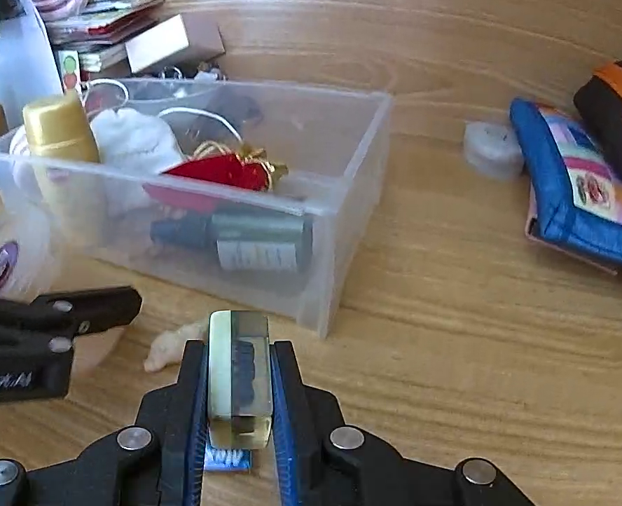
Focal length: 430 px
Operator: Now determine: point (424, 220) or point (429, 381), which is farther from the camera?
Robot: The more distant is point (424, 220).
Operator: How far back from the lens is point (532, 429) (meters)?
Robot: 0.177 m.
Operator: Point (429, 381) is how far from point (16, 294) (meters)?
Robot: It comes to 0.191 m.
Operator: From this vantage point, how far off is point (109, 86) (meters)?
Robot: Close to 0.344 m.
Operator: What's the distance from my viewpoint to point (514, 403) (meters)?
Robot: The depth is 0.189 m.
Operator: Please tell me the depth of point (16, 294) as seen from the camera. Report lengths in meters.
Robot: Estimated at 0.143 m.
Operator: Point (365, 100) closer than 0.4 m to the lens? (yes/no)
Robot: yes
